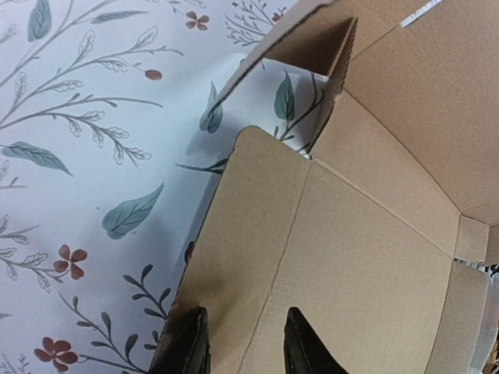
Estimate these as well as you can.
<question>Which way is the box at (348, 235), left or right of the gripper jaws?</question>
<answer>right</answer>
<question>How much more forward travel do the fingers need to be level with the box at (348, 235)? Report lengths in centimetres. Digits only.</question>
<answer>6.9</answer>
